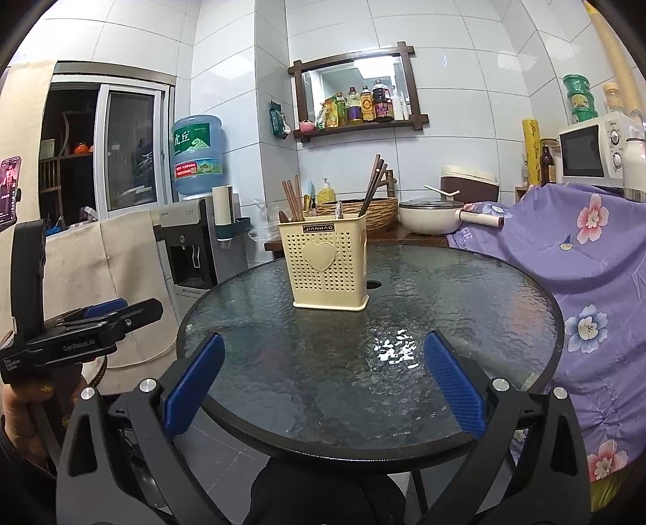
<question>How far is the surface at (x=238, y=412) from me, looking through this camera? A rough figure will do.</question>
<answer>About 21 centimetres.</answer>
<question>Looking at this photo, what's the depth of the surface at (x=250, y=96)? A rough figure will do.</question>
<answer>About 101 centimetres.</answer>
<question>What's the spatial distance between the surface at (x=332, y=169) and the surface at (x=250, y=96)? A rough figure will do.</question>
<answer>About 64 centimetres.</answer>
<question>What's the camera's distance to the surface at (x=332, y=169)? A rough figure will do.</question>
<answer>About 139 centimetres.</answer>
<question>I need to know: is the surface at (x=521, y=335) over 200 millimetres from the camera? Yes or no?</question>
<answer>Yes.</answer>
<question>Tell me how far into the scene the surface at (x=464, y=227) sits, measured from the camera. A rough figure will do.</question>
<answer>About 84 centimetres.</answer>
